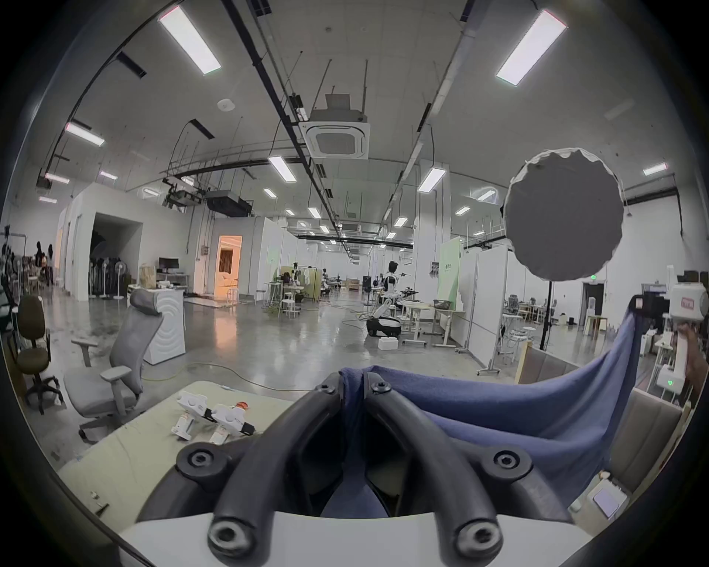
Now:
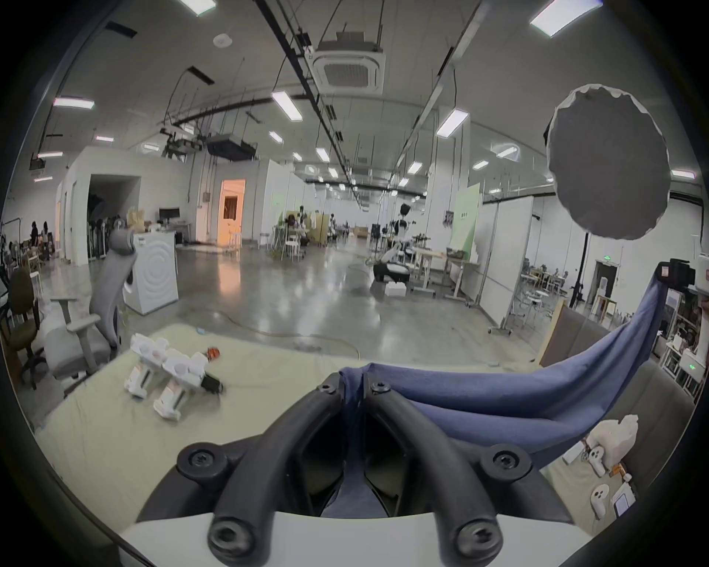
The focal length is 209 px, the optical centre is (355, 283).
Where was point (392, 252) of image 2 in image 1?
[383, 307]
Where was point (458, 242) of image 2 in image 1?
[444, 293]
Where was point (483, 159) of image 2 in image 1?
[464, 205]
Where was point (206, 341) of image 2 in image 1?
[232, 395]
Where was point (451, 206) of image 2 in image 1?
[436, 257]
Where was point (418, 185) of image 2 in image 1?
[405, 236]
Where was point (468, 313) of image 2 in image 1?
[458, 359]
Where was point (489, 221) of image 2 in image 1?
[471, 270]
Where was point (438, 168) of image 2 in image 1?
[422, 220]
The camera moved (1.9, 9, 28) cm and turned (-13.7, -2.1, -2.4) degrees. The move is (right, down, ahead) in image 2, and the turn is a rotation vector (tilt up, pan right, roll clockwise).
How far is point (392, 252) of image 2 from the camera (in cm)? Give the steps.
Match in image 1: (383, 307)
Lens distortion: small
Corrected for the turn = (383, 307) rotated by (13.7, 2.1, 2.4) degrees = (391, 258)
Parallax in y = 258 - 252 = 6 px, too small to triangulate
Depth by eye ≈ 389.6 cm
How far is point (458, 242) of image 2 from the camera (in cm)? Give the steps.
Match in image 1: (444, 293)
Lens distortion: too large to triangulate
Depth by eye ≈ 359.2 cm
